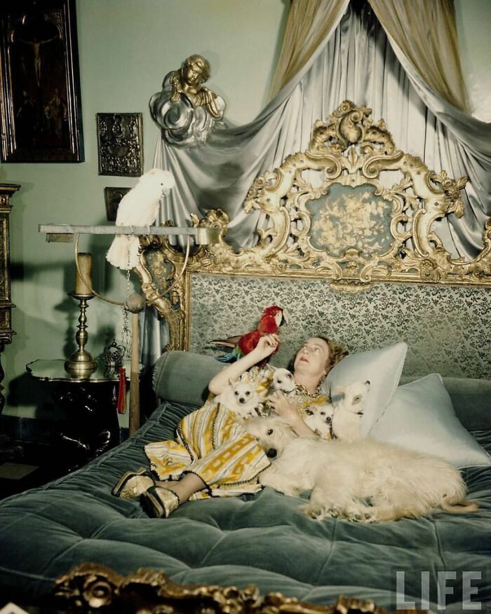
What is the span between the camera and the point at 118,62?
11.4ft

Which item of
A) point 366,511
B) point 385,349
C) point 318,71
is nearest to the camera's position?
point 366,511

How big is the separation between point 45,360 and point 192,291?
1000 mm

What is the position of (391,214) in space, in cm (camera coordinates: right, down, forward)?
(75, -48, 311)

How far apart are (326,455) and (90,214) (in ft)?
7.26

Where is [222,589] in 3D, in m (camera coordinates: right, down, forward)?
(-0.05, 0.64, 1.38)

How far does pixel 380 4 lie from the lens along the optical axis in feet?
9.40

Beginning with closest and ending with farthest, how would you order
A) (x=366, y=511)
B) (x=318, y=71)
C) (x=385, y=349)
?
(x=366, y=511) < (x=385, y=349) < (x=318, y=71)

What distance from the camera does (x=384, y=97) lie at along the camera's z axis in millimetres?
3102

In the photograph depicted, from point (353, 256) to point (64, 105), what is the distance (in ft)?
6.22

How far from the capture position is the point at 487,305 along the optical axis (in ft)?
9.87

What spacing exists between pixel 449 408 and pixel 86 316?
220 centimetres

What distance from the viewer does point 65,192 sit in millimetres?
3662

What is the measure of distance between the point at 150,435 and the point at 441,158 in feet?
6.49

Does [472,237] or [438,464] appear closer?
[438,464]

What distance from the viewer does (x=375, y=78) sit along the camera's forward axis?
3105mm

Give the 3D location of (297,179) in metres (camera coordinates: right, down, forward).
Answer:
(0.27, -0.67, 3.18)

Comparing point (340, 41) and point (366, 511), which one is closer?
point (366, 511)

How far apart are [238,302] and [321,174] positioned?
32.2 inches

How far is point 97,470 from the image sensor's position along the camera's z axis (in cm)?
221

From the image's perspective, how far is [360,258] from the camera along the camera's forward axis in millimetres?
3133

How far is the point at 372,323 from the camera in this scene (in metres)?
3.10
